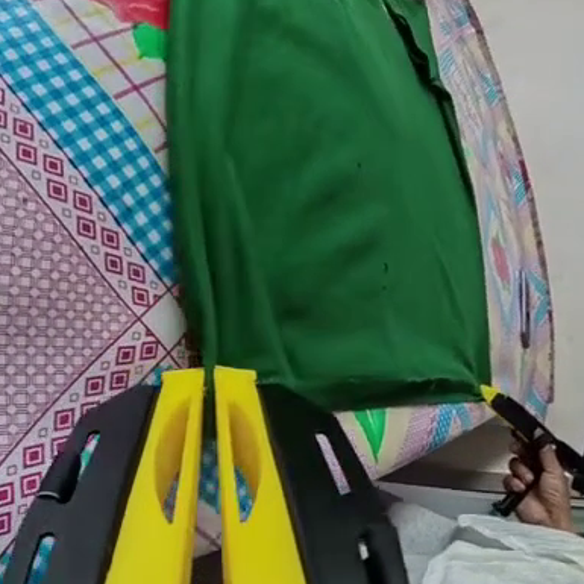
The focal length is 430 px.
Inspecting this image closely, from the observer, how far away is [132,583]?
57 millimetres

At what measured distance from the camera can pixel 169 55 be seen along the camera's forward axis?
22.4cm

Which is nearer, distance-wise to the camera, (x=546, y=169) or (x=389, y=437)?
(x=389, y=437)

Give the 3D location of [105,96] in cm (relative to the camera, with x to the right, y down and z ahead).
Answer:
(-8.7, -10.1, 19.0)

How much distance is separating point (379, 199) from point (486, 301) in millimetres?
393

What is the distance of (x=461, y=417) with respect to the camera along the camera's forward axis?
0.561m

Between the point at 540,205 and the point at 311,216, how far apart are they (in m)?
1.498

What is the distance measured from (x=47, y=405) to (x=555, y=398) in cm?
164.0

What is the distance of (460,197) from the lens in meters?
0.680

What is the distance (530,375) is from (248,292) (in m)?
1.124

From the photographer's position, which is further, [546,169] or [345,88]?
[546,169]

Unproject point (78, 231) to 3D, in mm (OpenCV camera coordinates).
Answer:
(-90, -29, 169)

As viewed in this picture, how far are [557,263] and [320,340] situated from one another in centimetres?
147.1

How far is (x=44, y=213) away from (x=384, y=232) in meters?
0.309

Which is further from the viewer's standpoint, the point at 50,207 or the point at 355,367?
the point at 355,367

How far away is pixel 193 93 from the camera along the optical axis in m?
0.230

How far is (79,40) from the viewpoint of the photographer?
18.2cm

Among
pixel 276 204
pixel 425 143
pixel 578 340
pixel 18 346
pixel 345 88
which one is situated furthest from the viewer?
pixel 578 340

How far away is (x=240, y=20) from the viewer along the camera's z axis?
0.283 m

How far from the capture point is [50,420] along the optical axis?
14.5 centimetres

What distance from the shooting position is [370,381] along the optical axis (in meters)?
0.338

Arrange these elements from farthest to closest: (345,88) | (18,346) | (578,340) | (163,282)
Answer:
(578,340)
(345,88)
(163,282)
(18,346)

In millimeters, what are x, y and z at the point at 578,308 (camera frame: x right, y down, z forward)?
(1019, 13, 1360)
